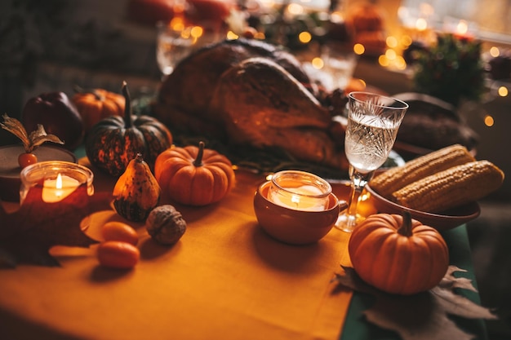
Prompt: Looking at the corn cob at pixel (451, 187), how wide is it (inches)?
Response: Around 1.8 in

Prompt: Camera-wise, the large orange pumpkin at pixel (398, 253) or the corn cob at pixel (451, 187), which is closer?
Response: The large orange pumpkin

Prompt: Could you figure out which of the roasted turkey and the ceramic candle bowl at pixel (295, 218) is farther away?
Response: The roasted turkey

